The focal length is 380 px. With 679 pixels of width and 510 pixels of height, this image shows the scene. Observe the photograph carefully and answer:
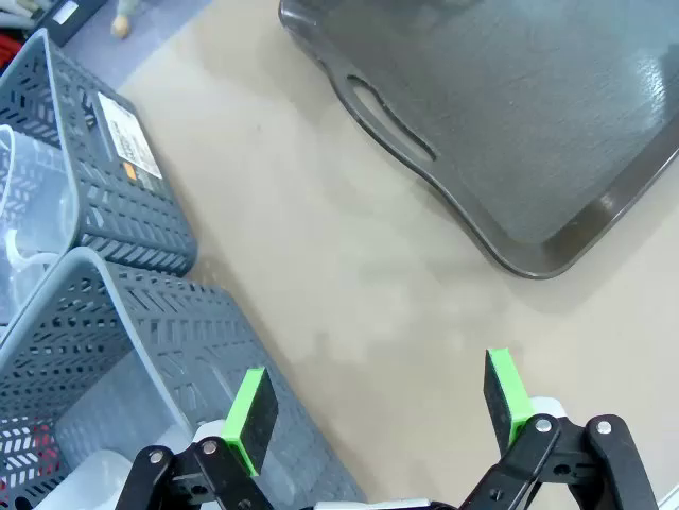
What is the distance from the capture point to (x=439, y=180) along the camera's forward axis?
219mm

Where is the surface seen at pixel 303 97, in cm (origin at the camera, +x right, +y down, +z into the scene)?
(-2.9, -12.4, 27.4)

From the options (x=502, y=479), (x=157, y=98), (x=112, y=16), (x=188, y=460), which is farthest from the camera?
(x=112, y=16)

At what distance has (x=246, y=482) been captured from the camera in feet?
0.27

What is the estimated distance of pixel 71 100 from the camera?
194mm

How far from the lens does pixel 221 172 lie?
0.932ft

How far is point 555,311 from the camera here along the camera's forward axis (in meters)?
0.22

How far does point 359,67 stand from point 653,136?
0.23 m

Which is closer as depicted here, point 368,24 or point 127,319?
point 127,319

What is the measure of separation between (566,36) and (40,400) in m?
0.52

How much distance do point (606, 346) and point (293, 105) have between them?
282 mm

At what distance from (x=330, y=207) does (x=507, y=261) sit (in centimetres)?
12.2

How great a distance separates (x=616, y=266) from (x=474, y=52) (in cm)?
18.1

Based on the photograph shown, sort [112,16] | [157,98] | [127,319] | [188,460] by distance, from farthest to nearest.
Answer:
[112,16], [157,98], [127,319], [188,460]

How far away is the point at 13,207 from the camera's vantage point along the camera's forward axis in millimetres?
199

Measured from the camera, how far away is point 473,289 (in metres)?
0.23

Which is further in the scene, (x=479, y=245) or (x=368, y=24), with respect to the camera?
(x=368, y=24)

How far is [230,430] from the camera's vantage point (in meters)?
0.10

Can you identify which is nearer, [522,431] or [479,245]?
[522,431]

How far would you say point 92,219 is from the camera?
165 mm

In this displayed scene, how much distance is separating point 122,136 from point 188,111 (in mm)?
69

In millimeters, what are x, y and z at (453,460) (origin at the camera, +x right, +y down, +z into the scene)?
(74, 132, 225)

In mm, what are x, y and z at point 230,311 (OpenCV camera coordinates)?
(-75, 34, 250)
